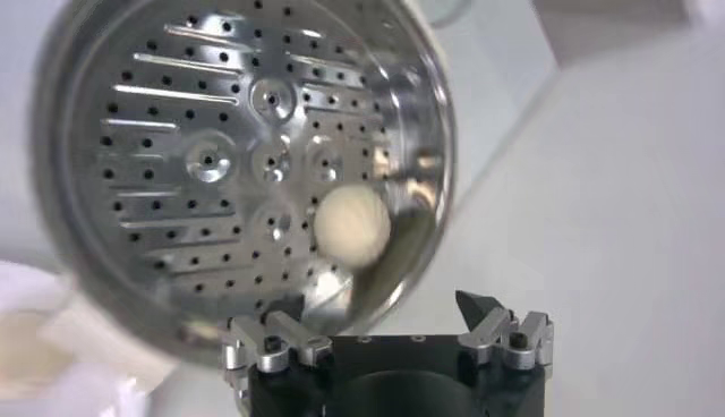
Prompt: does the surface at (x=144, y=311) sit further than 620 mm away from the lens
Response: No.

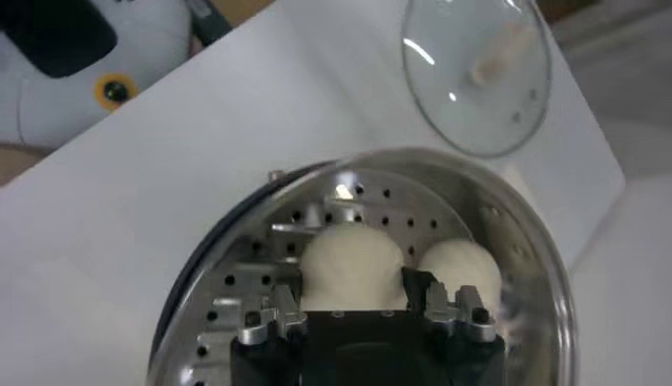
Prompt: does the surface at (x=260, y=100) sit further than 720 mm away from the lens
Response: No.

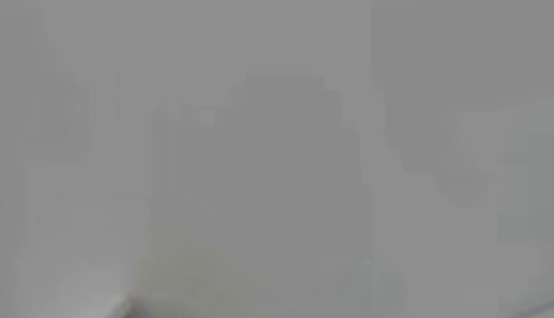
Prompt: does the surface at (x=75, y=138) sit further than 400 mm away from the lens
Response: Yes.

